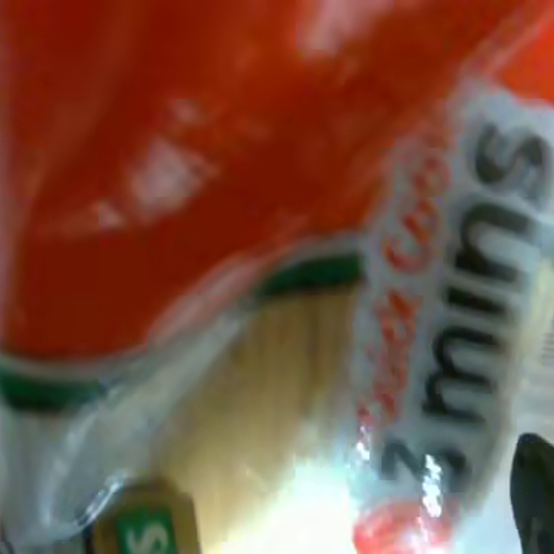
1. If the end effector should aim straight at the packet at pixel (240, 153), what in-plane move is needed?
[a] left by 1.7 centimetres, down by 5.5 centimetres [b] left by 1.7 centimetres, up by 5.5 centimetres
b
2. How much further along its pointing direction must the tool tip go to reach the level of the packet at pixel (240, 153)?
[a] 2.5 centimetres [b] 1.3 centimetres
b
